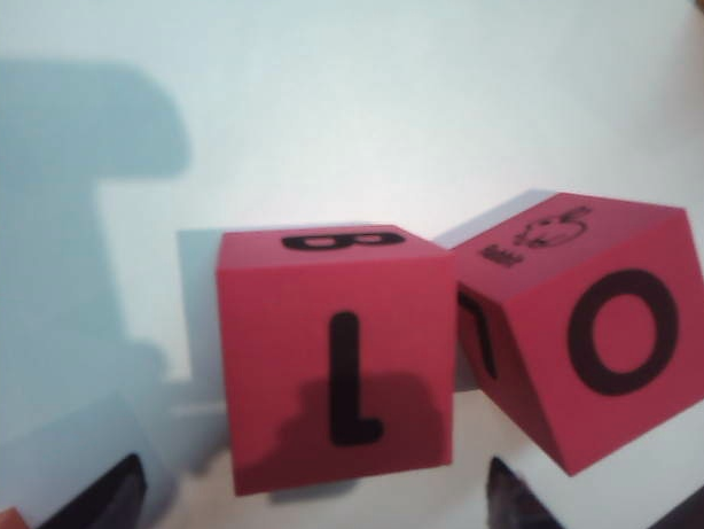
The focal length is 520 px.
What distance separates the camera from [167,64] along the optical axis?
0.14m

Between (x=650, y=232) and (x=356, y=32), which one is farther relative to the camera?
(x=356, y=32)

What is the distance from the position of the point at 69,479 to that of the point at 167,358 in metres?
0.05

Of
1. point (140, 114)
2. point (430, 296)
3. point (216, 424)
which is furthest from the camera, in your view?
point (216, 424)

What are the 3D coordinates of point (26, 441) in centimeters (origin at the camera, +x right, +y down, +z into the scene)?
(-9.6, 5.2, 15.7)

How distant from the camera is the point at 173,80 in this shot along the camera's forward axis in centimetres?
14.6

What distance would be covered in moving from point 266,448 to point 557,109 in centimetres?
13.7

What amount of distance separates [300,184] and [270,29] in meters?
0.04

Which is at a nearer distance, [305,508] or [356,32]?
[356,32]

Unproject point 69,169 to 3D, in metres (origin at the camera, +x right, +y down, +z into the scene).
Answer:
(-0.077, -0.026, 0.145)

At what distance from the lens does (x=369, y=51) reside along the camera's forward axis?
15.5 cm

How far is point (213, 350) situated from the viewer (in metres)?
0.16

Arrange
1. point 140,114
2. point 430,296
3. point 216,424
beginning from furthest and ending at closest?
point 216,424 → point 140,114 → point 430,296

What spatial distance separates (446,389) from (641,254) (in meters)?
0.06

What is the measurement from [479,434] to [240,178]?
122mm

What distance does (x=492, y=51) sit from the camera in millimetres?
162

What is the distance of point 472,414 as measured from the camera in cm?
18.6

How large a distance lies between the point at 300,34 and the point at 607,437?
0.14 metres

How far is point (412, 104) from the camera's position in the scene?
0.16 metres

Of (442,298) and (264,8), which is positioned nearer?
(442,298)

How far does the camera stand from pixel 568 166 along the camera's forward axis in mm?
175

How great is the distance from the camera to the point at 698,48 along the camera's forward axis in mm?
176

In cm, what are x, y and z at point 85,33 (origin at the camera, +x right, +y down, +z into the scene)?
(-7.0, -6.1, 14.0)
